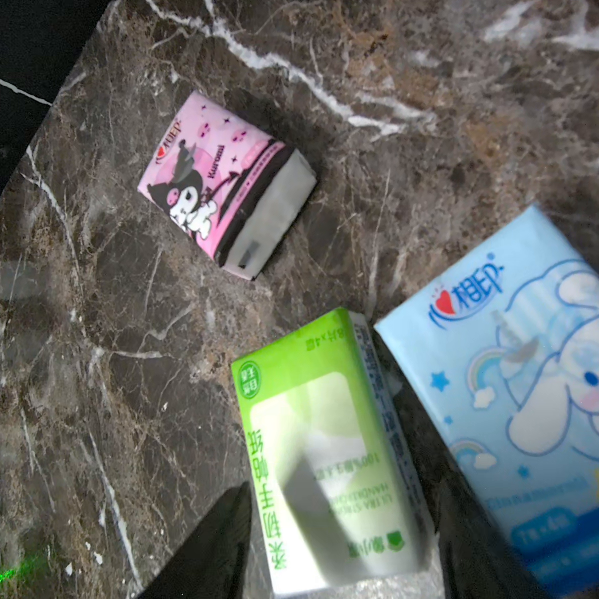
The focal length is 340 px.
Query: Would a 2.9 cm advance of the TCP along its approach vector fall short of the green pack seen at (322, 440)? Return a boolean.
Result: false
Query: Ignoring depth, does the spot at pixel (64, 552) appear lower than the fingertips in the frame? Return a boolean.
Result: true
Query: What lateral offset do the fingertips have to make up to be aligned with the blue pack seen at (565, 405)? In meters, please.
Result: right by 0.05
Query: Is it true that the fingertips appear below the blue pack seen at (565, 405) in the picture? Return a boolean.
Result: true
